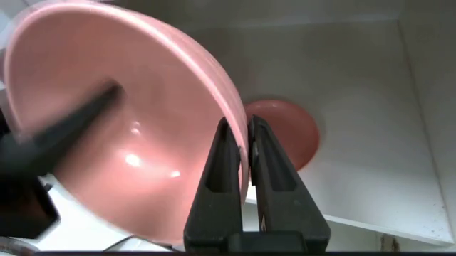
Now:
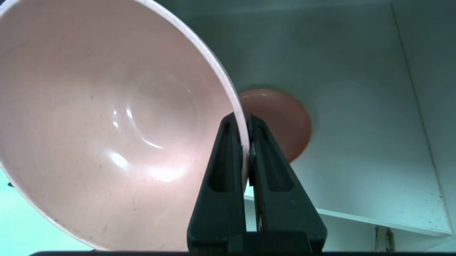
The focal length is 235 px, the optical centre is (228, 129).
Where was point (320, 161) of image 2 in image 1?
[327, 169]
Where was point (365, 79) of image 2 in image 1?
[371, 92]
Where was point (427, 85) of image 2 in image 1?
[431, 100]
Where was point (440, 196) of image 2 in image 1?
[443, 206]
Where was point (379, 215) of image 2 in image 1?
[383, 222]
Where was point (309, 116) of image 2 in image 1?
[317, 126]
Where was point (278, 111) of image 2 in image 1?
[287, 121]
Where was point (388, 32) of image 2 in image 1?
[394, 47]
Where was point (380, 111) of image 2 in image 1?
[385, 123]
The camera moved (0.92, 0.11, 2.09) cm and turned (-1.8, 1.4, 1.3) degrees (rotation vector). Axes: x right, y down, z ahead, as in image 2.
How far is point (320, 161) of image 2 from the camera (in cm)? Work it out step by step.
Same point in image 1: (327, 169)
Lens distortion: small
Without the rotation = (327, 169) rotated by (1.8, -1.4, -1.3) degrees = (321, 159)
Disparity in y = 159 - 161 = -2 px, too small to triangulate
Estimated depth ≈ 32.2 cm
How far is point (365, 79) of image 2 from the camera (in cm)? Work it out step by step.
Same point in image 1: (371, 92)
Lens distortion: small
Without the rotation = (371, 92) rotated by (1.8, -1.4, -1.3) degrees = (363, 82)
Disparity in y = 82 - 79 = 3 px, too small to triangulate
Estimated depth ≈ 37.9 cm
